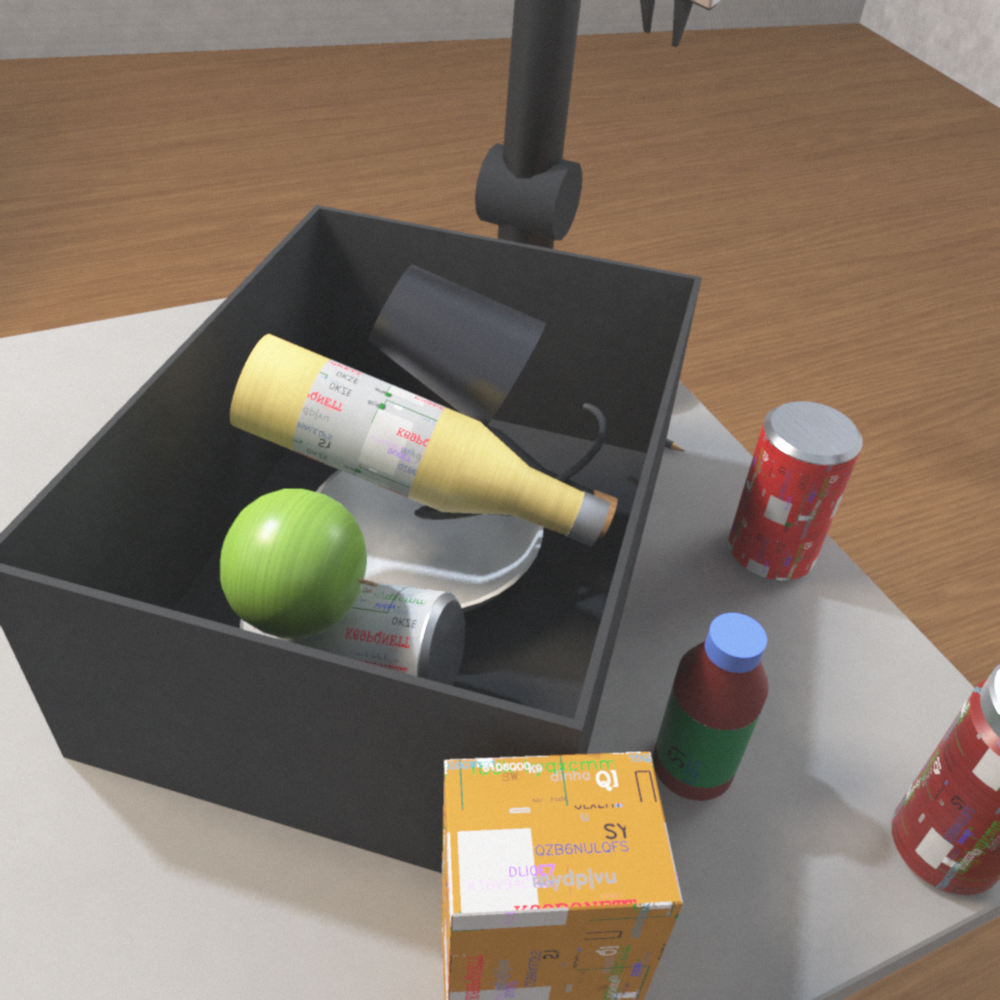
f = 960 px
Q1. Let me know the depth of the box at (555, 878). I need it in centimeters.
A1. 37.4 cm from the camera.

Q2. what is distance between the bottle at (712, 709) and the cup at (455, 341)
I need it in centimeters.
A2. Best guess: 27.0 cm.

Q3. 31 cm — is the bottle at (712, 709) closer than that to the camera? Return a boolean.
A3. False

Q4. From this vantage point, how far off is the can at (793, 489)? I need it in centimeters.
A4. That's 64.6 cm.

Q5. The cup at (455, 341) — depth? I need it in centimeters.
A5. Its depth is about 60.3 cm.

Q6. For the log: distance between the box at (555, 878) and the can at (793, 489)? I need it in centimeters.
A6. Estimated: 35.9 cm.

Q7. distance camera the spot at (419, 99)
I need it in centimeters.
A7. 321.1 cm or so.

